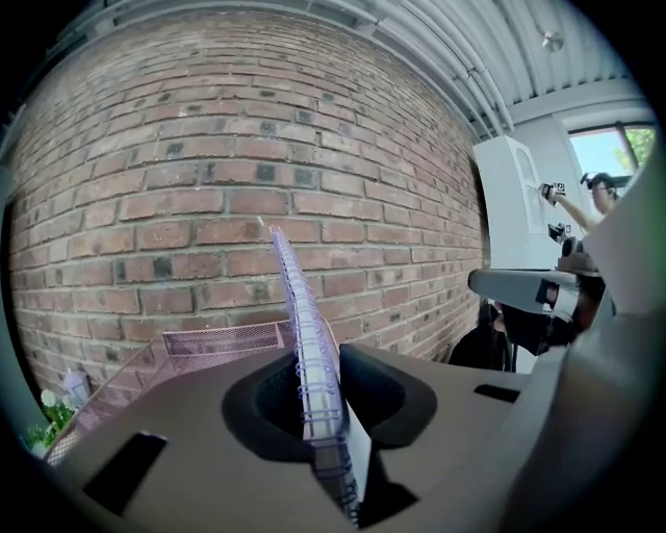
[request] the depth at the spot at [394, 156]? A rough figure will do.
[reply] Approx. 0.42 metres
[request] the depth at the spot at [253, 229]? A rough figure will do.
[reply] Approx. 0.27 metres
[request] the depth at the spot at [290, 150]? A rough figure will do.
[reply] Approx. 0.29 metres
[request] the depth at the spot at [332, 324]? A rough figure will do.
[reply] Approx. 0.35 metres
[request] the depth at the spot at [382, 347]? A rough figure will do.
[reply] Approx. 0.42 metres
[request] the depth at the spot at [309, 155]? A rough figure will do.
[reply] Approx. 0.31 metres
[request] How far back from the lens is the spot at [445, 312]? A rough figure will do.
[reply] Approx. 0.58 metres
